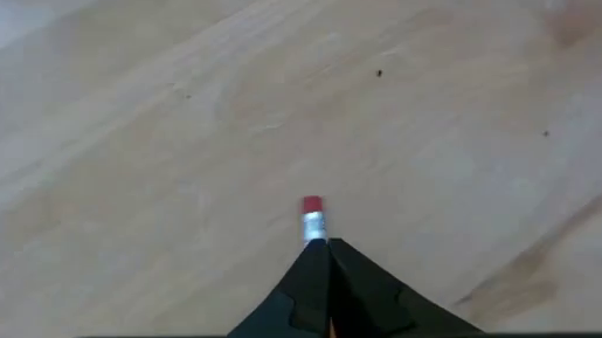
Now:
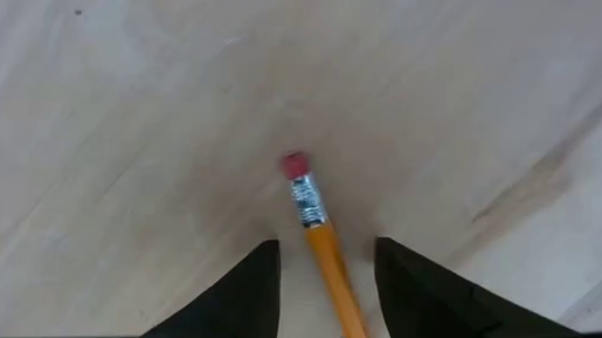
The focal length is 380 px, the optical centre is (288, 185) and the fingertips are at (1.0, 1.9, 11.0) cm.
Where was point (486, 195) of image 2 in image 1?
[469, 279]
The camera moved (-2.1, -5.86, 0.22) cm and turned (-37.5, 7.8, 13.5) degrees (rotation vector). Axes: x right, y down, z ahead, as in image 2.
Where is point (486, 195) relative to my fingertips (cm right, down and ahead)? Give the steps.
Same point in image 1: (469, 279)
Lens distortion: small
Without the rotation = (469, 279) rotated by (37.5, -7.8, -13.5) degrees = (408, -20)
Disparity in y = -20 - 195 = -215 px
Pixels from centre = -20 - 185 = -205 px
Depth = (focal length · move down - pixels from centre · move ahead) / disparity = (380 · (-5.86) - (-205) · 0.22) / (-215) = (-2226.8 - (-45.1)) / (-215) = -2181.7 / (-215) = 10.1 cm
Right of the camera = (x - centre x) · depth / focal length = (486 - 288) · 10.1 / 380 = 5.3 cm
Down from the camera = (y - centre y) · depth / focal length = (195 - 185) · 10.1 / 380 = 0.3 cm
From the fingertips = (right, down, depth) - fingertips = (5.3, 0.3, 10.1) - (1.0, 1.9, 11.0) = (4.3, -1.6, -0.9) cm
Would the fingertips close on that exact spot? no
